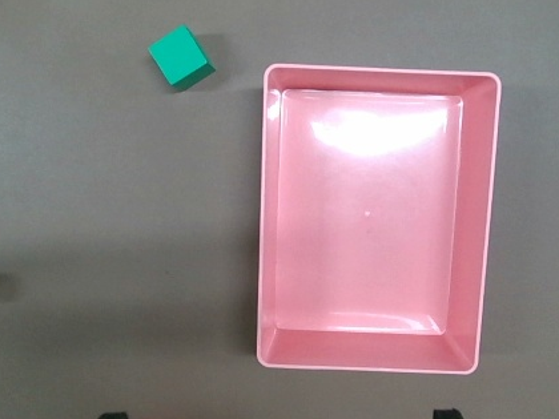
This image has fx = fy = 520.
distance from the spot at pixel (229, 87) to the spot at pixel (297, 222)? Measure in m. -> 0.184 metres
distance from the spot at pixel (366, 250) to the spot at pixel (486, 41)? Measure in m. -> 0.288 metres
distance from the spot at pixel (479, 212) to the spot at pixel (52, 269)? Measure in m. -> 0.531 metres
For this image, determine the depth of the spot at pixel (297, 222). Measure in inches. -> Its depth is about 25.3 inches.
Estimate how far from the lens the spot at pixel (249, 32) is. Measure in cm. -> About 62.5 centimetres.
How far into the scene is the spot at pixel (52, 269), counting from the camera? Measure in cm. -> 67.5 centimetres or so.
